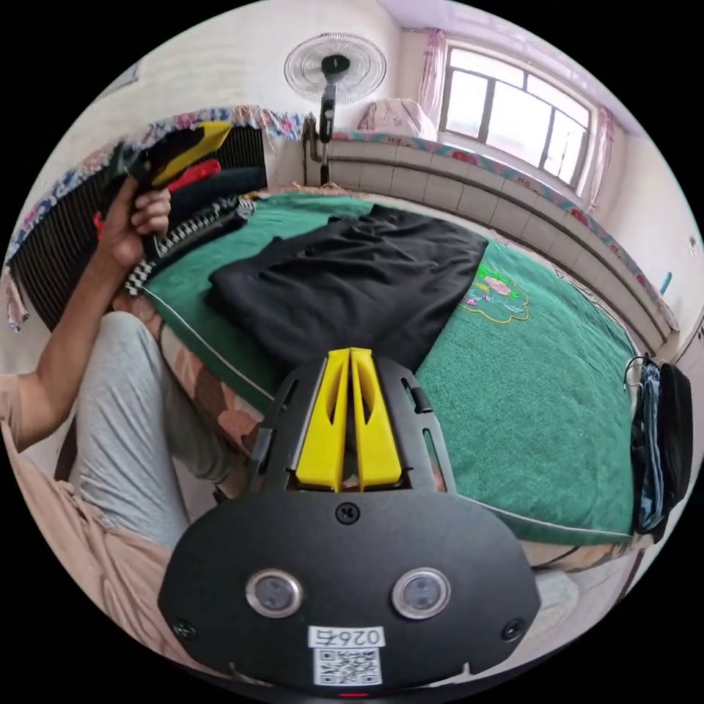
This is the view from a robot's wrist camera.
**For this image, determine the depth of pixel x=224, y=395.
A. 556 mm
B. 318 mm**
B

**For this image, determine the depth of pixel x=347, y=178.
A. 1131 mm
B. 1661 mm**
B

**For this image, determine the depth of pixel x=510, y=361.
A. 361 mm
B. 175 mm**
A

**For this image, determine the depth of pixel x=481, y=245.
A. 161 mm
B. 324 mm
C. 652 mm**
C

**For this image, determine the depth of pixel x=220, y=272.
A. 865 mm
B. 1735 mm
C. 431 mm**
C

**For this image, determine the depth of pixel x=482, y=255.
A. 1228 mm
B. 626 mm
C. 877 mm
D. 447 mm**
B

